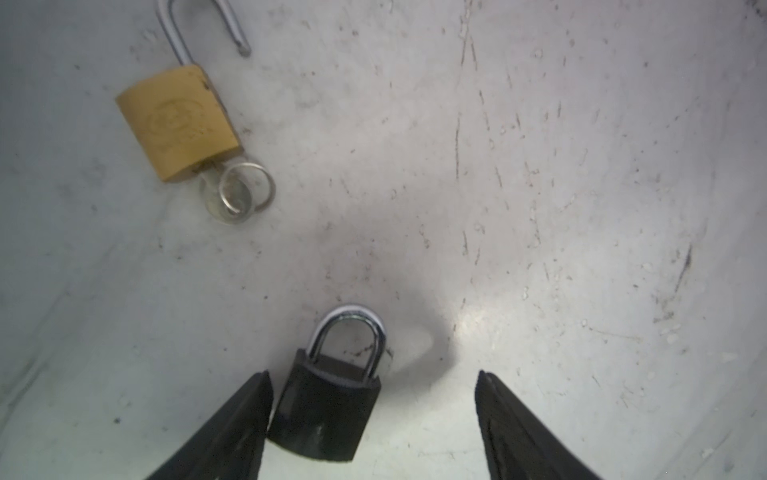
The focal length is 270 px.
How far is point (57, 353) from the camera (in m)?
0.089
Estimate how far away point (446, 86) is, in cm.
9.6
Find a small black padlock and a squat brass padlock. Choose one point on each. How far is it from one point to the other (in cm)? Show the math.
Small black padlock: pixel (328, 403), depth ~ 9.0 cm
Squat brass padlock: pixel (178, 124), depth ~ 7.7 cm
Gap in the image plane ~ 9.1 cm
Depth gap = 9.0 - 7.7 = 1.3 cm
Straight-line distance = sqrt(gap in the image plane**2 + depth gap**2) = sqrt(9.1**2 + 1.3**2) = 9.2 cm
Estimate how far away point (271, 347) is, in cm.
9.8
